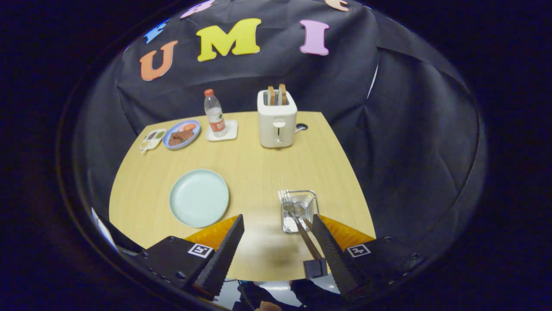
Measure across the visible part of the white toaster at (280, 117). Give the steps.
Real size ≈ 11.4 cm
Opposite edges: (259, 119), (296, 117)
Size in the image = √((296 - 259)² + (119 - 117)²) = 37 px
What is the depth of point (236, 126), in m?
0.59
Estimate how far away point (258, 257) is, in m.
0.25
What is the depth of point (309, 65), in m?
0.58
